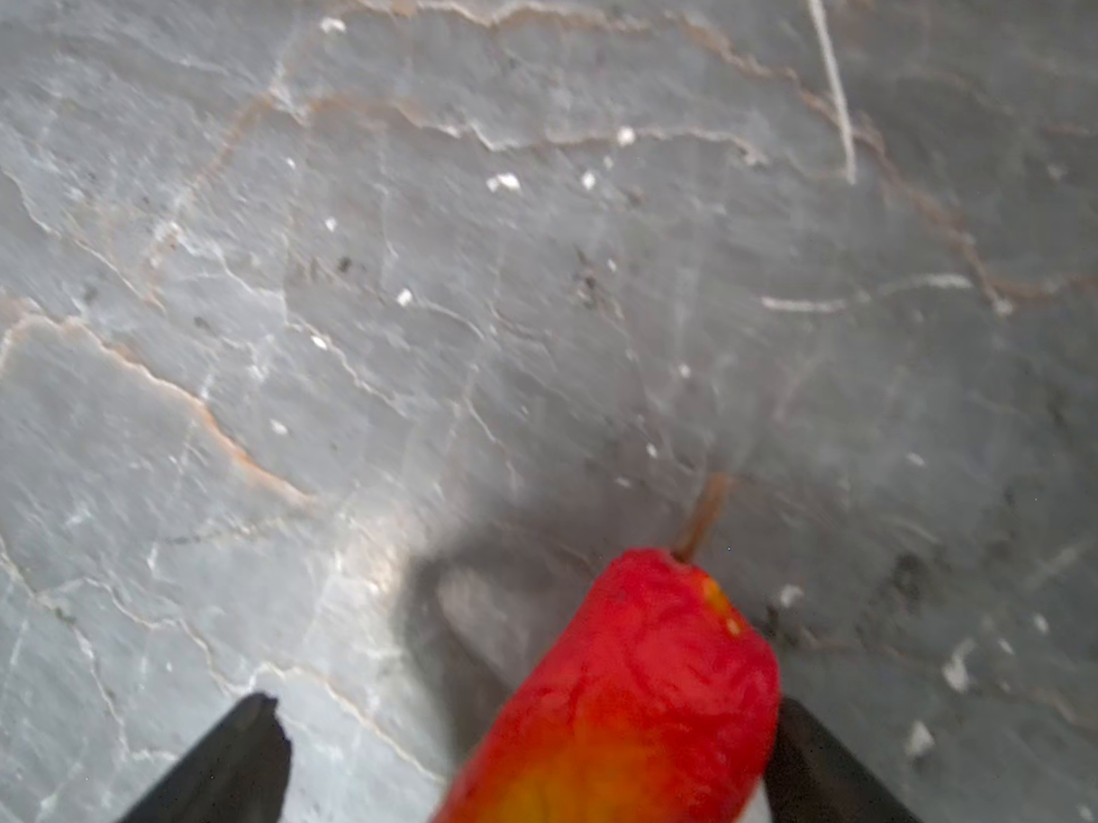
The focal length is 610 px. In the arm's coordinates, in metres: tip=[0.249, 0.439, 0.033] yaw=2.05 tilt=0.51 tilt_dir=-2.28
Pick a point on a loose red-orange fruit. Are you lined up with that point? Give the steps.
Loose red-orange fruit: at (612, 755)
Spot straight below the gripper: (522, 720)
Gap right in the image: about 0.014 m
Gap up in the image: about 0.004 m
Image right, in the arm's axes = (cos(yaw), sin(yaw)) = (cos(2.05), sin(2.05)) = (-0.461, 0.887)
Image up, in the arm's axes = (-sin(yaw), cos(yaw)) = (-0.887, -0.461)
Move = gap right * image right + gap up * image up = 0.014 * (-0.461, 0.887) + 0.004 * (-0.887, -0.461) = (-0.010, 0.011) m
Target = tip + move = (0.249, 0.439) + (-0.010, 0.011) = (0.239, 0.450) m
Length of the move = sqrt((-0.010)^2 + 0.011^2) = 0.015 m
Lined up (within 0.02 m)? 0.015 < 0.02, so yes
